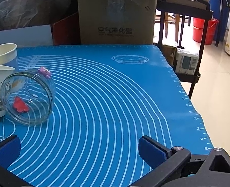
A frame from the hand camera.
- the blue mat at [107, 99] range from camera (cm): 32.8
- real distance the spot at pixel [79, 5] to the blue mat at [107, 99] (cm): 37.5
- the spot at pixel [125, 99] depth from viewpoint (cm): 32.8
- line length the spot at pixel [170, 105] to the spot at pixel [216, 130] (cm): 83.2
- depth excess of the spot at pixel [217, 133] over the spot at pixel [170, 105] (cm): 61.8
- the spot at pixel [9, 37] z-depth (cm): 50.8
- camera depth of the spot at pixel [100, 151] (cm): 23.4
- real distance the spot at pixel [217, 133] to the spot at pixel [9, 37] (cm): 110.6
